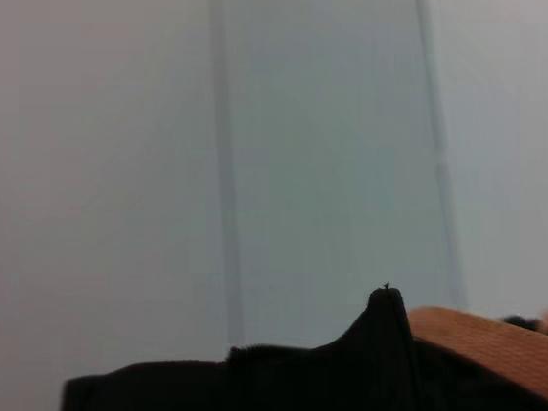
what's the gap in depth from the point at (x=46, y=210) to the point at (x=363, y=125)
~276 mm
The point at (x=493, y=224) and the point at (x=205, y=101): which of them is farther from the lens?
The point at (x=493, y=224)
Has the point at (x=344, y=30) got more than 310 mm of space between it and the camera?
Yes
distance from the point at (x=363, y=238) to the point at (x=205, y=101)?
~245 mm
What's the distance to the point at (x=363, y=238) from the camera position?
~679 mm
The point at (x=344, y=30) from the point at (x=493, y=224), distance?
~309 mm
